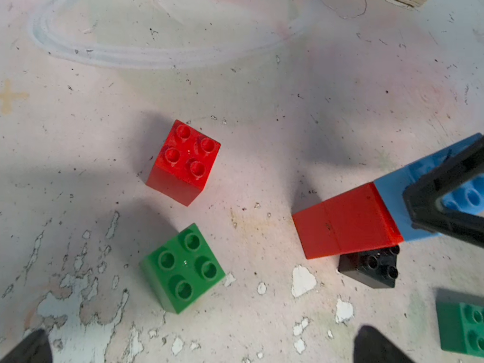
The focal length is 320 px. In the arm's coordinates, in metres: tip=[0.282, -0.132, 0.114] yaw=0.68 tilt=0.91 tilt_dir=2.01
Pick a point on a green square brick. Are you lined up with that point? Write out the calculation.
Green square brick: at (182, 270)
Going straight down, the gripper lands at: (148, 313)
Offset right in the image: about 0.011 m
Offset up in the image: about 0.021 m
Image right, in the arm's axes = (cos(yaw), sin(yaw)) = (cos(0.68), sin(0.68)) = (0.778, 0.629)
Image up, in the arm's axes = (-sin(yaw), cos(yaw)) = (-0.629, 0.778)
Move = offset right * image right + offset up * image up = 0.011 * (0.778, 0.629) + 0.021 * (-0.629, 0.778) = (-0.005, 0.023) m
Target = tip + move = (0.282, -0.132) + (-0.005, 0.023) = (0.277, -0.109) m
Length of the move = sqrt((-0.005)^2 + 0.023^2) = 0.024 m
Lined up (within 0.02 m)? 0.024 >= 0.02, so no
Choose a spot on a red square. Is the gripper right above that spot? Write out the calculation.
Red square: at (185, 159)
Going straight down, the gripper lands at: (148, 313)
Offset right in the image: about 0.012 m
Offset up in the image: about 0.078 m
Image right, in the arm's axes = (cos(yaw), sin(yaw)) = (cos(0.68), sin(0.68)) = (0.778, 0.629)
Image up, in the arm's axes = (-sin(yaw), cos(yaw)) = (-0.629, 0.778)
Move = offset right * image right + offset up * image up = 0.012 * (0.778, 0.629) + 0.078 * (-0.629, 0.778) = (-0.040, 0.068) m
Target = tip + move = (0.282, -0.132) + (-0.040, 0.068) = (0.242, -0.064) m
Length of the move = sqrt((-0.040)^2 + 0.068^2) = 0.079 m
Lined up (within 0.02 m)? 0.079 >= 0.02, so no
